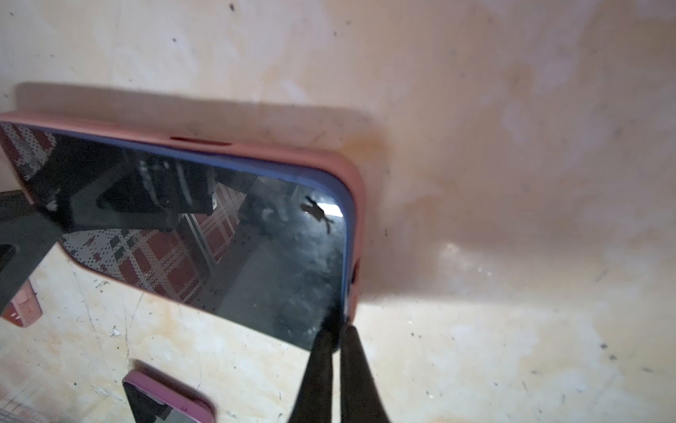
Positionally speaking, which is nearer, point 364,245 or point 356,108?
point 356,108

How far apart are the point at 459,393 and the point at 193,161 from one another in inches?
5.15

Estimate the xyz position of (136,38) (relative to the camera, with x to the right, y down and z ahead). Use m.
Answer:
(-0.057, -0.046, 0.072)

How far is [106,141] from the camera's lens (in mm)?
79

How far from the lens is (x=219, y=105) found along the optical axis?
7.6 centimetres

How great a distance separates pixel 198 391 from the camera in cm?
18.6

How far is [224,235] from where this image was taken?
0.281 ft

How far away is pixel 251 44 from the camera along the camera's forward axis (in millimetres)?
66

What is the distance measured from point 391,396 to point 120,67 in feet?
0.525

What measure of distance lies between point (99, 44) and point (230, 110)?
4.4 centimetres

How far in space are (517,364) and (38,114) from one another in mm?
193

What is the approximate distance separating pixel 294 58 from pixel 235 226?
0.049m

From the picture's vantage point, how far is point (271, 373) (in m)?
0.147

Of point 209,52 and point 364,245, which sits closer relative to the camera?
point 209,52

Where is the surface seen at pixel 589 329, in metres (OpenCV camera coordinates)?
(0.077, 0.034, 0.083)

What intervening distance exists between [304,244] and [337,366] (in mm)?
73

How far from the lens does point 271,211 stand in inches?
2.93

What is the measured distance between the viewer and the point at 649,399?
0.298 feet

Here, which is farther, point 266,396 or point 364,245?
point 266,396

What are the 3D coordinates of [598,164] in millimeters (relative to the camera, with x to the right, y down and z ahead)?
(60, -10, 61)

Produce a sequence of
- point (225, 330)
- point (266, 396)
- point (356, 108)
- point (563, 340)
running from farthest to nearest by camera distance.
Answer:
point (266, 396) → point (225, 330) → point (563, 340) → point (356, 108)

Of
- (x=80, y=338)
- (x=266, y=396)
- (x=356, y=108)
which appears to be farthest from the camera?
(x=80, y=338)

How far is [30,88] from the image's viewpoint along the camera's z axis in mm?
91
